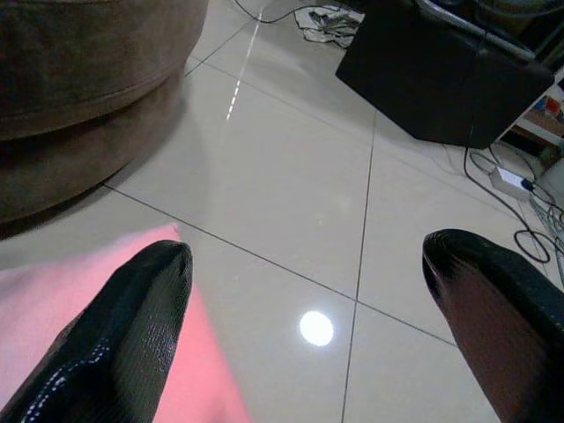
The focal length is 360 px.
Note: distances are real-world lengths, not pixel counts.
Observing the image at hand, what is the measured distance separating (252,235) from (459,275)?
0.599 metres

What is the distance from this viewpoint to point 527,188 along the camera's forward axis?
1.187 metres

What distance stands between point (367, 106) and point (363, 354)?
2.903ft

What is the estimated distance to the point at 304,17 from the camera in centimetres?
152.5

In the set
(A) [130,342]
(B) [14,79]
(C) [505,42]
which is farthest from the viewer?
(C) [505,42]

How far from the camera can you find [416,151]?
1.145m

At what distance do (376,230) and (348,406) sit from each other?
39.5 cm

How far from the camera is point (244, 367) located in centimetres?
50.5

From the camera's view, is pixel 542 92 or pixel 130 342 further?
pixel 542 92

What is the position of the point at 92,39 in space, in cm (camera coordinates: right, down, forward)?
(-19.7, -17.7, 37.3)

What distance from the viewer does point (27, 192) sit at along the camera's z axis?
1.549ft

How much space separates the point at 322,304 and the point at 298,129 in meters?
0.504

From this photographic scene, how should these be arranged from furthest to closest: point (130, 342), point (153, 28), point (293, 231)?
point (293, 231)
point (153, 28)
point (130, 342)

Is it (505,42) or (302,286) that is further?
(505,42)

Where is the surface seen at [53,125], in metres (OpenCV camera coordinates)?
(-0.265, -0.098, 0.418)

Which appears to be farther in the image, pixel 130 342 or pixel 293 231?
pixel 293 231

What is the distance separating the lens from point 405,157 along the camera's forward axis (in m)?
1.087

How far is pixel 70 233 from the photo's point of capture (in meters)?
0.545

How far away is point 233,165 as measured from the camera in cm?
78.4

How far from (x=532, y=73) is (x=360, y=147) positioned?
612 mm

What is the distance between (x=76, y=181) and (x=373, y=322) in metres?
0.540

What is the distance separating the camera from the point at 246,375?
19.58 inches

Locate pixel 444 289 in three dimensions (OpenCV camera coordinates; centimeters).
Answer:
(4.1, 2.0, 9.0)
